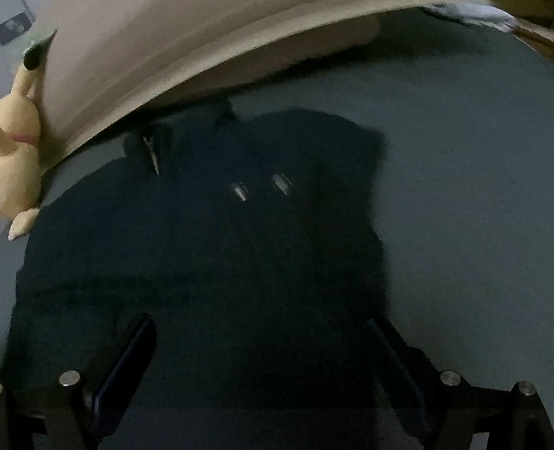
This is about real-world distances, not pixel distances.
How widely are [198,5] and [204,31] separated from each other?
0.156 ft

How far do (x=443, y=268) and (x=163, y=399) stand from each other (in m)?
0.224

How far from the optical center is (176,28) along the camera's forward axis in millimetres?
386

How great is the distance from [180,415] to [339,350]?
0.357 ft

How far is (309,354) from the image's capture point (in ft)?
0.557

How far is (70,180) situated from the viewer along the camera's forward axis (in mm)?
500

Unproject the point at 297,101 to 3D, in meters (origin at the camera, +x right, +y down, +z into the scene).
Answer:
(0.033, -0.185, 0.422)

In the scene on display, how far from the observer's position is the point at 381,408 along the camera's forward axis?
0.150 metres

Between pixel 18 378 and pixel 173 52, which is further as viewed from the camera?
pixel 173 52

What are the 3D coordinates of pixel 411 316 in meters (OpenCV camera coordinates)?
(0.096, 0.064, 0.191)

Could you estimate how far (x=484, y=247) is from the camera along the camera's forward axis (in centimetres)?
20.2

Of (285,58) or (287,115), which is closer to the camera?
(287,115)

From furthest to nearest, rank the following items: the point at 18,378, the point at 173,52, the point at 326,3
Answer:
1. the point at 173,52
2. the point at 326,3
3. the point at 18,378

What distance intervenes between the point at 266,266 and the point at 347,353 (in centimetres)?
8.6

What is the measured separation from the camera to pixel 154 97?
479 millimetres

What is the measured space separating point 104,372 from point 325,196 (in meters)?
0.217

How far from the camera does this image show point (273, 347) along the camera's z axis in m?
0.176

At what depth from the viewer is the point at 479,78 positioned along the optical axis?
353mm

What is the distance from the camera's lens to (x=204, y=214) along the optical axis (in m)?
0.276

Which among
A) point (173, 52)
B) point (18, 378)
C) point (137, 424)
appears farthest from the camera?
point (173, 52)

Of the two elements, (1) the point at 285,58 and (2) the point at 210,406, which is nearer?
(2) the point at 210,406

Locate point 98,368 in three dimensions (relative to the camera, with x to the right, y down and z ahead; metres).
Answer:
(-0.054, 0.044, 0.072)

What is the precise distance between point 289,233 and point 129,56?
0.447 metres
